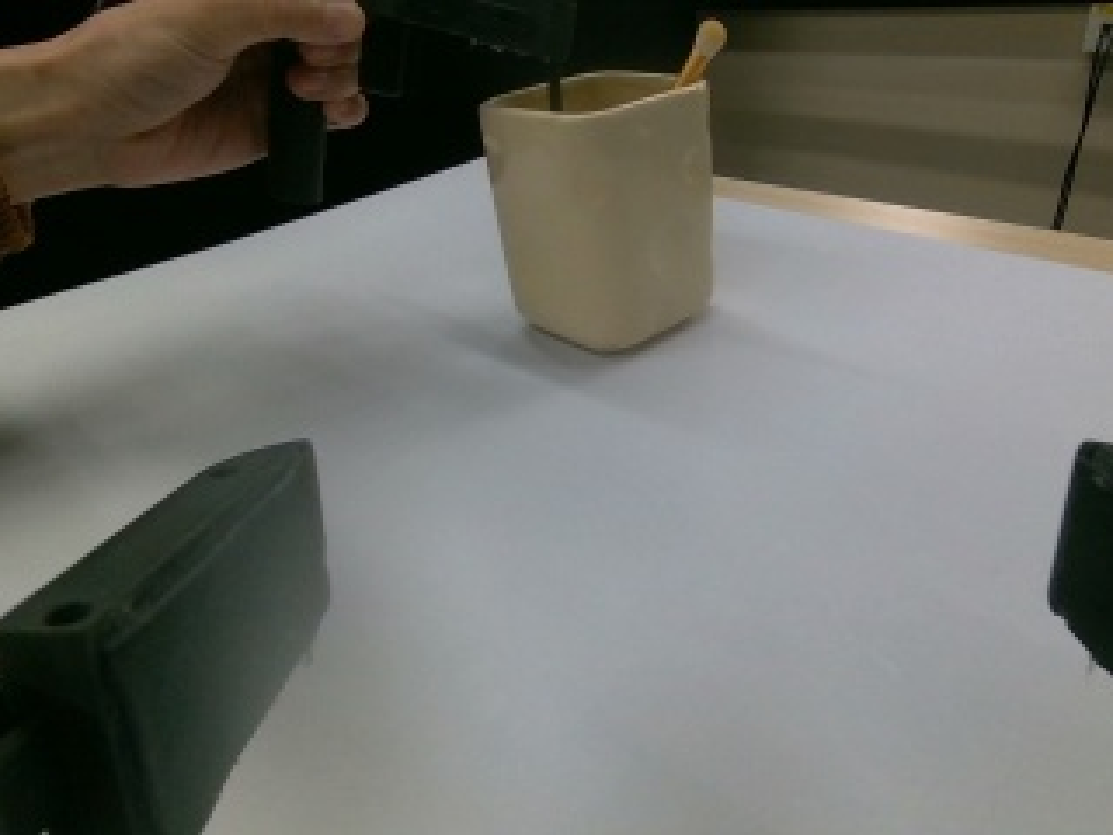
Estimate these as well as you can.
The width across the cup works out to 0.097 m.
